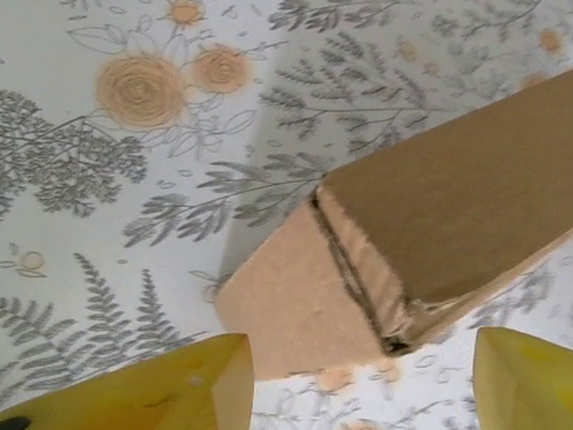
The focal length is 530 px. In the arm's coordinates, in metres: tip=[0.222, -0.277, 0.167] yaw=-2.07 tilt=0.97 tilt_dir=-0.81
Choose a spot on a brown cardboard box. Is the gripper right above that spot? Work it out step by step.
Brown cardboard box: pixel (418, 230)
Spot straight below the gripper: (218, 394)
Gap right in the picture ~ 0.017 m
Gap up in the picture ~ 0.027 m
Picture right, in the arm's axes = (cos(yaw), sin(yaw)) = (cos(-2.07), sin(-2.07)) = (-0.479, -0.878)
Picture up, in the arm's axes = (-sin(yaw), cos(yaw)) = (0.878, -0.479)
Move = gap right * picture right + gap up * picture up = 0.017 * (-0.479, -0.878) + 0.027 * (0.878, -0.479) = (0.016, -0.028) m
Target = tip + move = (0.222, -0.277) + (0.016, -0.028) = (0.238, -0.305) m
Length of the move = sqrt(0.016**2 + (-0.028)**2) = 0.032 m
Lined up (within 0.02 m)? 0.032 >= 0.02, so no
